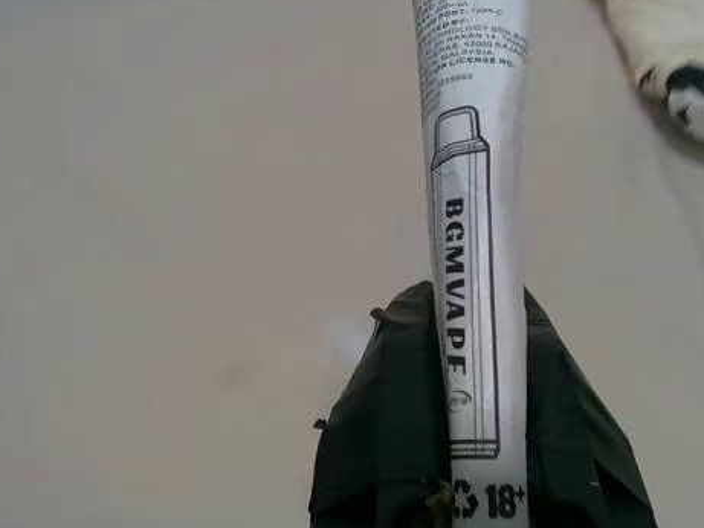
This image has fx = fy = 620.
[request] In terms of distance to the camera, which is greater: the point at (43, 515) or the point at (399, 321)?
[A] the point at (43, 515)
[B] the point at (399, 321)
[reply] A
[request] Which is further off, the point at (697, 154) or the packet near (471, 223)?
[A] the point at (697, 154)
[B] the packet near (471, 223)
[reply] A
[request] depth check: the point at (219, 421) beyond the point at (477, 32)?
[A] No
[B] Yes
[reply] B
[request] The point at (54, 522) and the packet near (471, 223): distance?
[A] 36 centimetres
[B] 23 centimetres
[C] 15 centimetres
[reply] A
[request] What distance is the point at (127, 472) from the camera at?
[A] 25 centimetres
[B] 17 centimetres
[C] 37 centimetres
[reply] C
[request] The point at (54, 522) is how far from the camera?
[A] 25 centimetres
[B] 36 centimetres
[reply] B
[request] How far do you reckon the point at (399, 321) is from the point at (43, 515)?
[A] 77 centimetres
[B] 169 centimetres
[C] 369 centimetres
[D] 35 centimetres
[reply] D
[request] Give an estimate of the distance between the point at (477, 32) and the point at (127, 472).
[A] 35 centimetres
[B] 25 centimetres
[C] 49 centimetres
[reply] A
